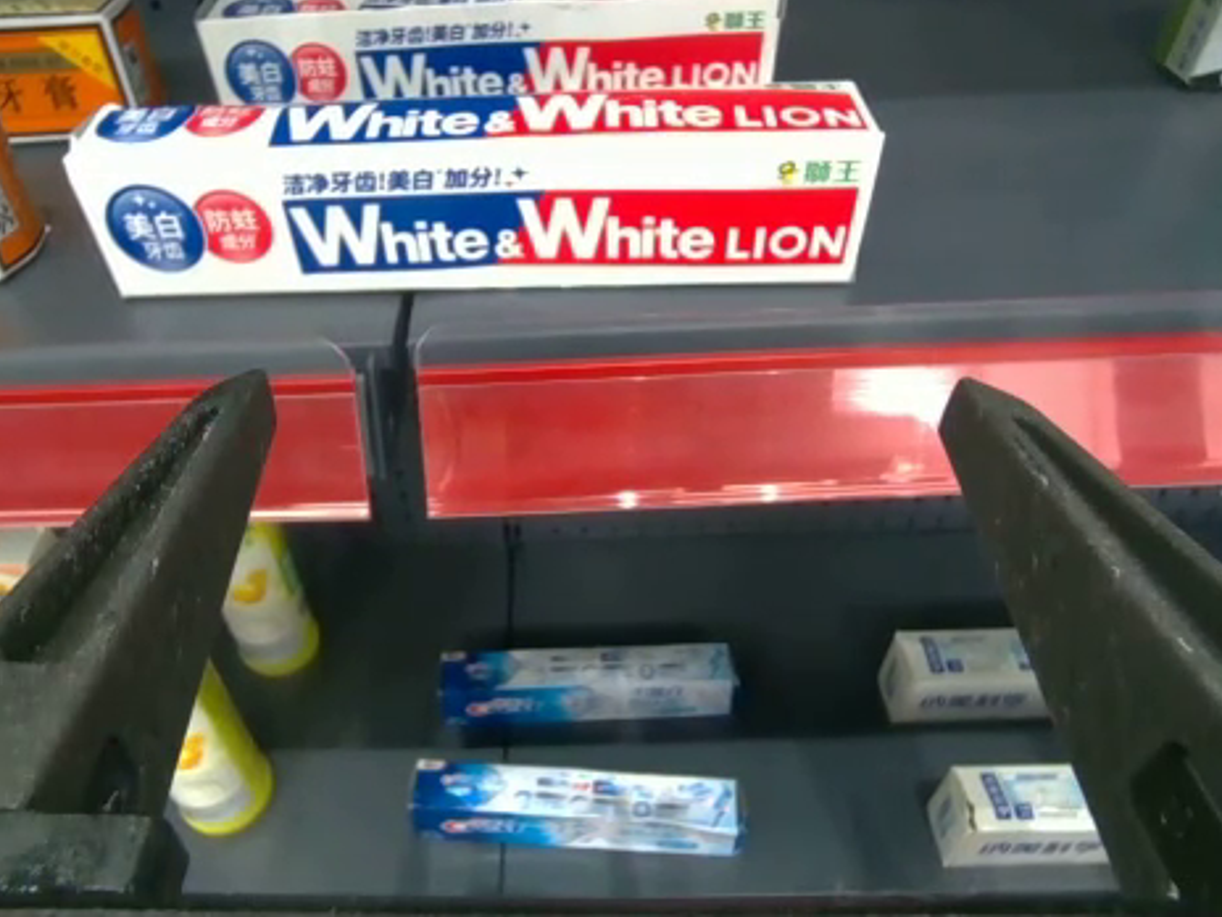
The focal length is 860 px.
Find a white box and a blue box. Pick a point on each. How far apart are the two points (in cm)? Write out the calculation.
White box: at (678, 25), depth ≈ 30.4 cm
Blue box: at (535, 807), depth ≈ 53.3 cm
Offset in the image plane ≈ 37.4 cm
Depth offset = 53.3 − 30.4 = 22.9 cm
Total distance = √(offset in the image plane² + depth offset²) = √(37.4² + 22.9²) = 43.9 cm
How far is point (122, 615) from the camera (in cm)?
8.7
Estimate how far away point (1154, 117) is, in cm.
31.4
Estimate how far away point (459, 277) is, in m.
0.24
